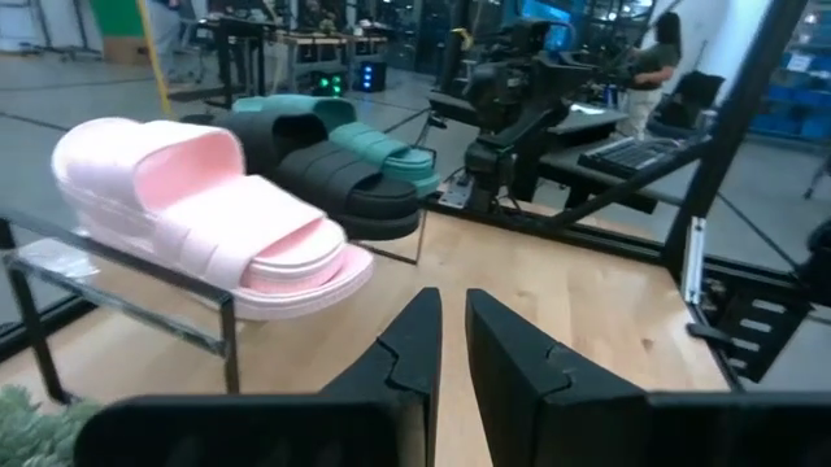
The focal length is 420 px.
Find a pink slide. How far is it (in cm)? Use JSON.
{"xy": [165, 200], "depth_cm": 28.0}
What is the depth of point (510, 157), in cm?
78.1
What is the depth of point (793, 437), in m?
0.04
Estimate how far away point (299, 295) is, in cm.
26.5
